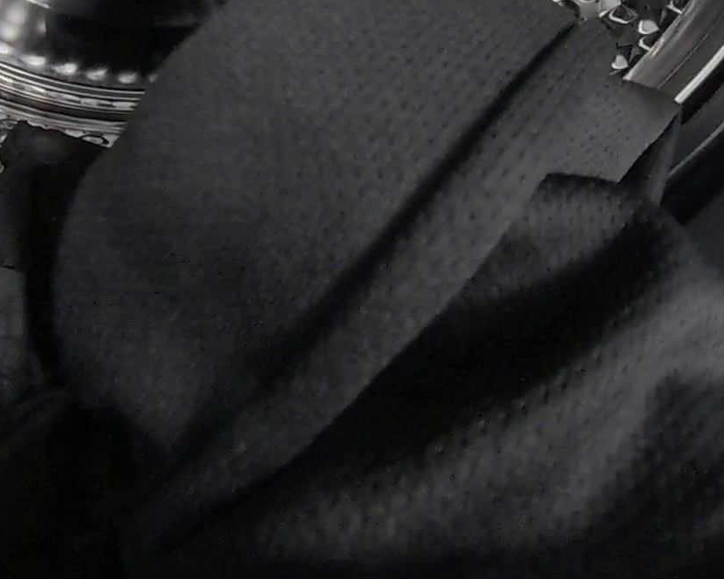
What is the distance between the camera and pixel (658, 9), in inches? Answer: 9.4 in.
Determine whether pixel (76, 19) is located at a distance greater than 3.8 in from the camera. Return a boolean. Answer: True
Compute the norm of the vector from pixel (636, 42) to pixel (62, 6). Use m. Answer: 0.370 m.
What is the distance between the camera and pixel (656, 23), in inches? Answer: 9.5 in.
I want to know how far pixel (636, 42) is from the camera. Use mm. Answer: 255 mm.
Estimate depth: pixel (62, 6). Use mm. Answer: 191 mm.
